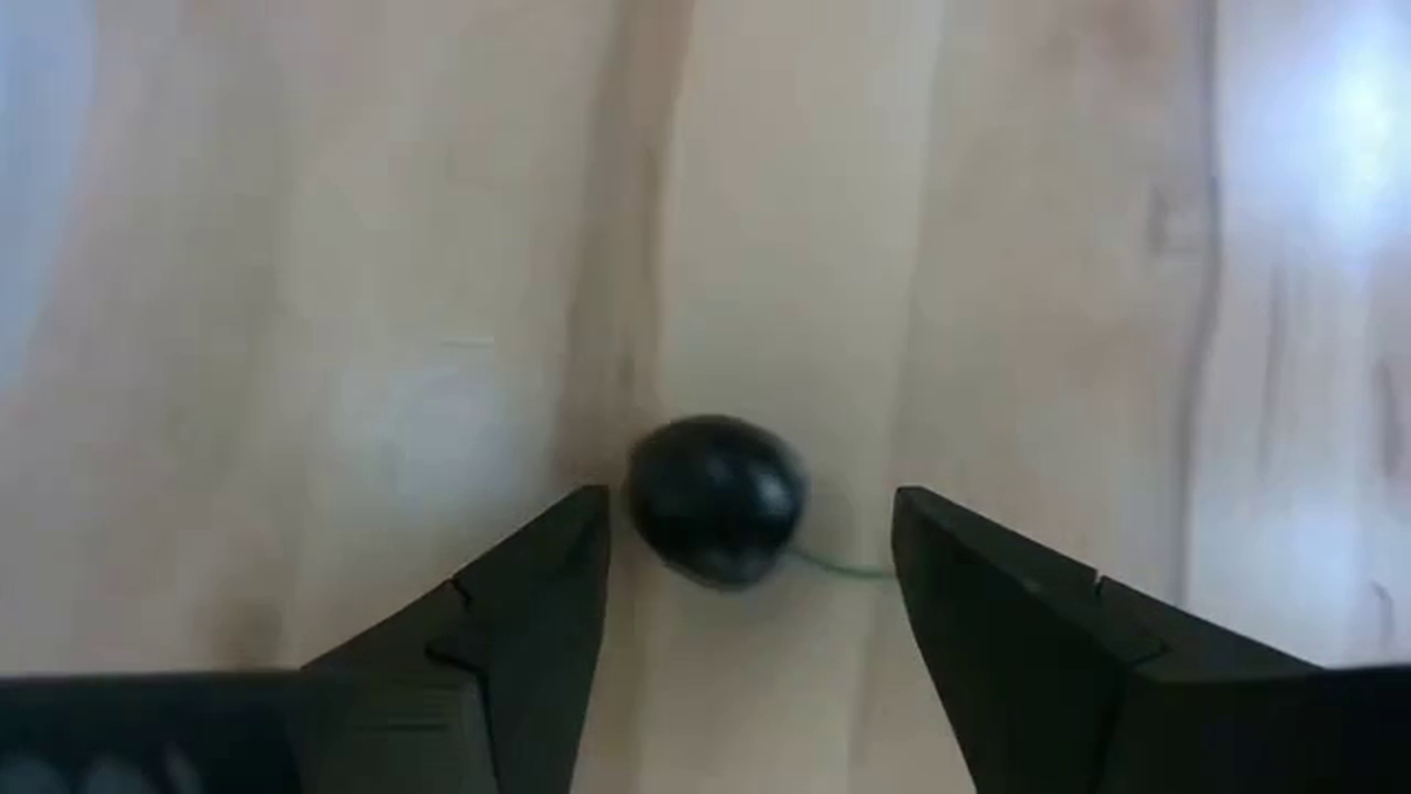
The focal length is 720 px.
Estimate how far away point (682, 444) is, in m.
0.104
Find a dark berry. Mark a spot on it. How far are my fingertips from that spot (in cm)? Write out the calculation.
Where the fingertips would meet: at (770, 518), depth ≈ 10.9 cm
Dark berry: at (715, 497), depth ≈ 10.1 cm
Ahead = object depth − fingertip depth = 10.1 − 10.9 = -0.8 cm
Right of the fingertips ≈ -0.8 cm
Down from the fingertips ≈ -0.4 cm
Distance = √(ahead² + right² + down²) = √((-0.8)² + (-0.8)² + (-0.4)²) = 1.2 cm
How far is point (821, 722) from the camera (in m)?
0.116
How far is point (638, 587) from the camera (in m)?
0.114
